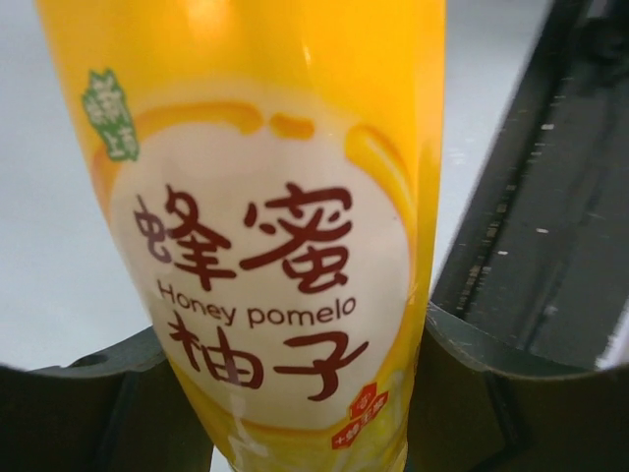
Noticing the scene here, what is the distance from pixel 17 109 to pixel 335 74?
19.23 inches

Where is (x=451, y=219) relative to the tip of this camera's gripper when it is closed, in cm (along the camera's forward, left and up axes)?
(19.8, -12.3, 3.5)

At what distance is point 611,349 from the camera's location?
0.327m

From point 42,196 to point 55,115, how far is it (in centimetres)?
8.5

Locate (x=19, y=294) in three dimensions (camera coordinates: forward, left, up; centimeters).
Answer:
(40.3, 31.7, -5.9)

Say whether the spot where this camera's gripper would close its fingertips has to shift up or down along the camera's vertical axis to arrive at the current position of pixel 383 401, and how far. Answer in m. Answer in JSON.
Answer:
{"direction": "down", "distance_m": 0.017}

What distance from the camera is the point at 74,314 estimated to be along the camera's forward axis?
1.296 ft

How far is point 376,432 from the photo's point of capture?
0.085 metres

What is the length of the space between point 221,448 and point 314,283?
2.39 inches

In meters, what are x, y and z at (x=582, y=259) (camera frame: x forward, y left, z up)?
(0.328, -0.228, -0.017)

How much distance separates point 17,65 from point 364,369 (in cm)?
50.4

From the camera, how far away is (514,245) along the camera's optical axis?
1.108 ft

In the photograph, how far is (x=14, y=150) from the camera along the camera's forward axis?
401mm

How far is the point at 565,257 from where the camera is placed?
330 millimetres

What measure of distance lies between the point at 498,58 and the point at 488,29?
28 millimetres

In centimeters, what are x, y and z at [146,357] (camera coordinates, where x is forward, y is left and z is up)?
(7.7, 3.4, -2.4)

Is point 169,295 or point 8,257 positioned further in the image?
point 8,257

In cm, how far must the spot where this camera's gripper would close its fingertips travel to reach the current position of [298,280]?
9.3

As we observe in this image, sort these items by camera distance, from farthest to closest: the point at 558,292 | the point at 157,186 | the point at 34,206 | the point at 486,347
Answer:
the point at 34,206 → the point at 558,292 → the point at 486,347 → the point at 157,186

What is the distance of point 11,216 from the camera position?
40.3 cm

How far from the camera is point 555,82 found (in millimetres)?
334

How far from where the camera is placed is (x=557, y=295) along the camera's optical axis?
0.332m

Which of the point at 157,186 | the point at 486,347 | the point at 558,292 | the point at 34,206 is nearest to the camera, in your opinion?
the point at 157,186

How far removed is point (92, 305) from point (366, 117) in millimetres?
425

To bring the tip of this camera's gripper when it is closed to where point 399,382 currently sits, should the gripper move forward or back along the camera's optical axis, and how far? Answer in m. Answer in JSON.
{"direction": "back", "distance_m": 0.065}

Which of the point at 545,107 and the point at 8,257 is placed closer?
the point at 545,107

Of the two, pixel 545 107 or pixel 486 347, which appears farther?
pixel 545 107
